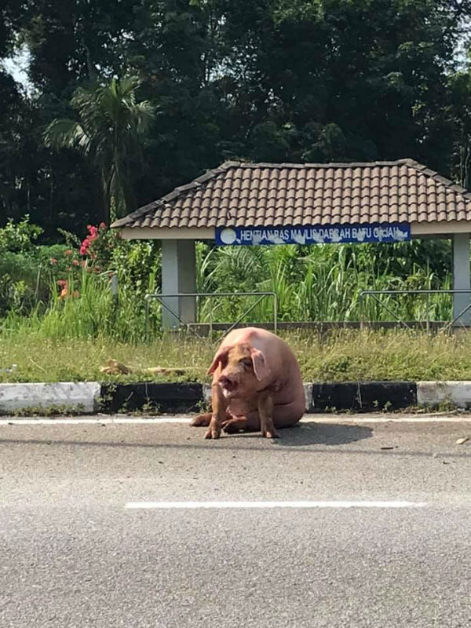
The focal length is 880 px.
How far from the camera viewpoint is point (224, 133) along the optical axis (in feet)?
114

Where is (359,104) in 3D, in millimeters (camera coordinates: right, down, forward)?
(5063, -8566, 36000)

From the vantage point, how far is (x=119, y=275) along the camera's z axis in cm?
1672

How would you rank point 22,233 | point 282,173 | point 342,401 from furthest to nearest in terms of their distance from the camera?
point 22,233, point 282,173, point 342,401

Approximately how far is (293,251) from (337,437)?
33.6 feet

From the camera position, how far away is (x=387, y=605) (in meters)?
3.63

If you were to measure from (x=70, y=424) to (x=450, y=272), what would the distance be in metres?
12.8

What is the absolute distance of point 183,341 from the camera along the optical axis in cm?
1057

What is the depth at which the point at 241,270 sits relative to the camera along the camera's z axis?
16797 millimetres

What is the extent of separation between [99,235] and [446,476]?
1543 cm

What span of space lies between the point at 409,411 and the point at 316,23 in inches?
1134

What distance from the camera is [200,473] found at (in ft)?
19.2

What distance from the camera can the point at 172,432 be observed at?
7.29 meters

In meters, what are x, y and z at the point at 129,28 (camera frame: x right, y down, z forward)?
(-4.26, -11.42, 35.19)

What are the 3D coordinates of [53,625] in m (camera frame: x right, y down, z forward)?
(-0.72, 1.23, 3.47)

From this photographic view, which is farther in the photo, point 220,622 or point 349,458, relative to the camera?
point 349,458

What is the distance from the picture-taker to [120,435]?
719cm

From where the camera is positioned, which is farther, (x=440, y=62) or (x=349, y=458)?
(x=440, y=62)

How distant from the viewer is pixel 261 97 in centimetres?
3675

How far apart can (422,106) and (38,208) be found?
53.7 ft

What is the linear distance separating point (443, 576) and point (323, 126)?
3062 cm

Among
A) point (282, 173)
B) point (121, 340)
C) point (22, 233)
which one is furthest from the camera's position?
point (22, 233)

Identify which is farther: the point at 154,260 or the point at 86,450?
the point at 154,260
